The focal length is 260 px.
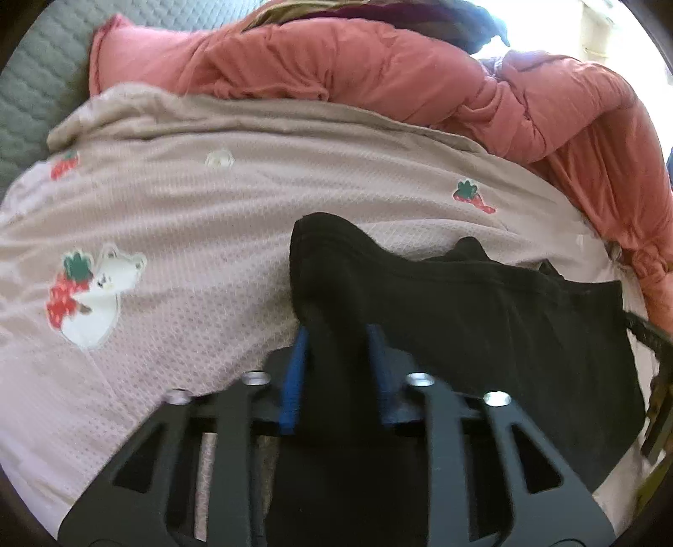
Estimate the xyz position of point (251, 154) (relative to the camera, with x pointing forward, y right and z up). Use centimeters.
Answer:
(26.3, -9.5, 12.9)

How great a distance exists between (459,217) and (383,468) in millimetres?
239

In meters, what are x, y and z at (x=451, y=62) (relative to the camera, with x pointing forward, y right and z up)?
(0.282, 0.184, 0.327)

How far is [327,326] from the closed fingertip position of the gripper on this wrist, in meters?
0.007

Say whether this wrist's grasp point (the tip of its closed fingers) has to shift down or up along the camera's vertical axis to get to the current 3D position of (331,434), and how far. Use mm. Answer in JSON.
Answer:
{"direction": "down", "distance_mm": 40}

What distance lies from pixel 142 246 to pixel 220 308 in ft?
0.286

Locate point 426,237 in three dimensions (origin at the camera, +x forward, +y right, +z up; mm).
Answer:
(212, 78, 27)

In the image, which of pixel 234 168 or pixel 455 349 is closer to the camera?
pixel 455 349

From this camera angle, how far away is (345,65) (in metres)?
0.275

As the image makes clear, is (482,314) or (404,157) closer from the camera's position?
(482,314)

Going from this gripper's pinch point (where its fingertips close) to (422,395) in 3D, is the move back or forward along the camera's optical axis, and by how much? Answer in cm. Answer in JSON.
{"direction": "back", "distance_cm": 6.1}

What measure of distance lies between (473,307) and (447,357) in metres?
0.051

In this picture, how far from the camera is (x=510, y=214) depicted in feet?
0.961

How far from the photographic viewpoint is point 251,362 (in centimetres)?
13.1

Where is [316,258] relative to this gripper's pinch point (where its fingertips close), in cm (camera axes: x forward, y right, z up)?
(1.5, -1.1, 4.0)

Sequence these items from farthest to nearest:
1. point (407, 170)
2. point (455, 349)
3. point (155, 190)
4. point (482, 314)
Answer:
1. point (407, 170)
2. point (155, 190)
3. point (482, 314)
4. point (455, 349)

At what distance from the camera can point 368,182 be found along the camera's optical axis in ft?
0.860

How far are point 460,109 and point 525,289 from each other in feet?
1.035

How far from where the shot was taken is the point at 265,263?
171 mm

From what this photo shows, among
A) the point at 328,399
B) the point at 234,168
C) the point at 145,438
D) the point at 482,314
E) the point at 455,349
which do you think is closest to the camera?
the point at 145,438

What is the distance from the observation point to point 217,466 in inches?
1.66

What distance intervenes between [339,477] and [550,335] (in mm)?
203

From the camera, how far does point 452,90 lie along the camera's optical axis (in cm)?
30.3

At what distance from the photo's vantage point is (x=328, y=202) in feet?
0.700

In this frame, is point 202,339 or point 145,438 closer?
point 145,438

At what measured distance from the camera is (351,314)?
5.26 inches

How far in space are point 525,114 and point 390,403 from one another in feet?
1.606
